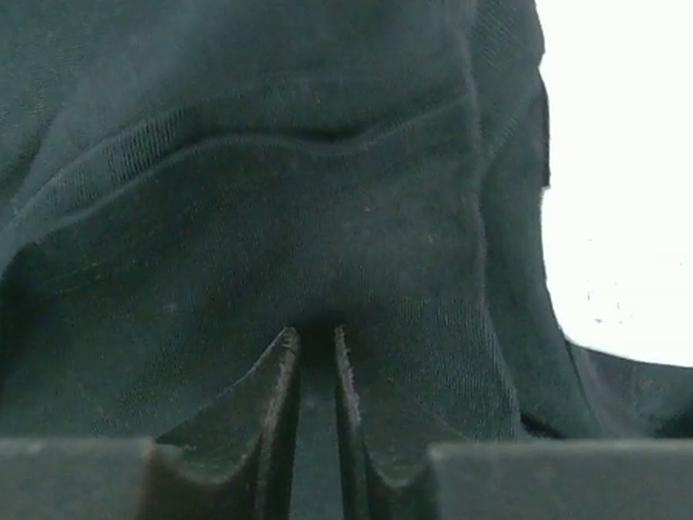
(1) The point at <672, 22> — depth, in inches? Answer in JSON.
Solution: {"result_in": 5.3}
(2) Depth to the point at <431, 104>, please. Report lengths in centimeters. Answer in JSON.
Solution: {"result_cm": 13.2}
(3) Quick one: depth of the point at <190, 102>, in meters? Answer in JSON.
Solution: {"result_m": 0.127}
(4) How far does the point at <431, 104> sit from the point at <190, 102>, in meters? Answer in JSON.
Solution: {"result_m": 0.051}
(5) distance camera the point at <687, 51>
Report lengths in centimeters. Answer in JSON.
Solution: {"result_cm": 13.6}
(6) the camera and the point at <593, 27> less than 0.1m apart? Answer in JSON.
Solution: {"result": false}
